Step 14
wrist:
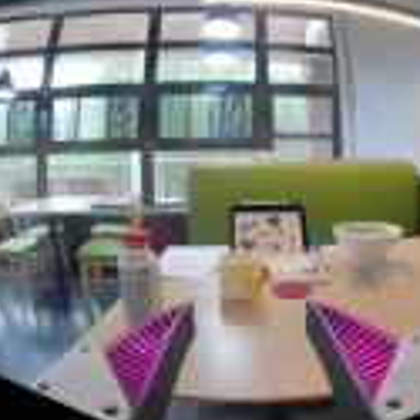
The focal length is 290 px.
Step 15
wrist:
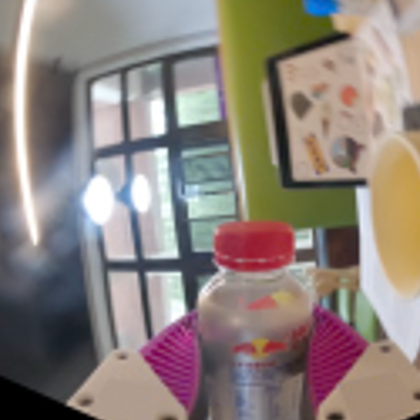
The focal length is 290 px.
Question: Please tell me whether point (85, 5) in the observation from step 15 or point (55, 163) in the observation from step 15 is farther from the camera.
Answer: point (55, 163) in the observation from step 15

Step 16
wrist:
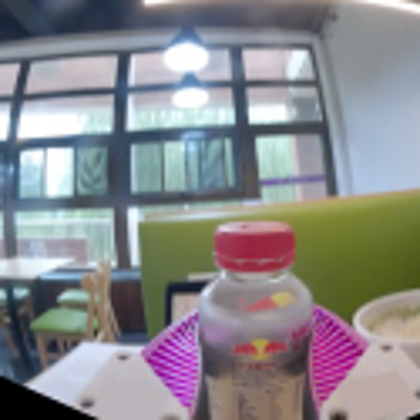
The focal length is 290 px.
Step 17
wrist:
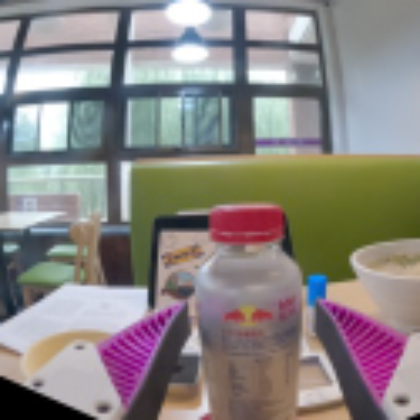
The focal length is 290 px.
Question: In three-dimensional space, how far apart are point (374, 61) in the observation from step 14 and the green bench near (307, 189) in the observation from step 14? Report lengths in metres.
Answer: 1.88

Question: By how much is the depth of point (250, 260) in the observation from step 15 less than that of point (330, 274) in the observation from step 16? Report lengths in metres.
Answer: 0.91

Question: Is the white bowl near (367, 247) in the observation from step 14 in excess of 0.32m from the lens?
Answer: yes

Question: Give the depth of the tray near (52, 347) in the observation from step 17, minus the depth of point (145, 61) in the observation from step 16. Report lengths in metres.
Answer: -2.88

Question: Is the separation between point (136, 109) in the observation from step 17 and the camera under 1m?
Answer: no

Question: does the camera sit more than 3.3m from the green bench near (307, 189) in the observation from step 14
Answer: no

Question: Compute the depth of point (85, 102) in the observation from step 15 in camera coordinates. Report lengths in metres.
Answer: 3.23

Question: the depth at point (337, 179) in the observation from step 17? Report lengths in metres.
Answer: 1.03

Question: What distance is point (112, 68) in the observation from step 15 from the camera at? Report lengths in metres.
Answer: 3.04

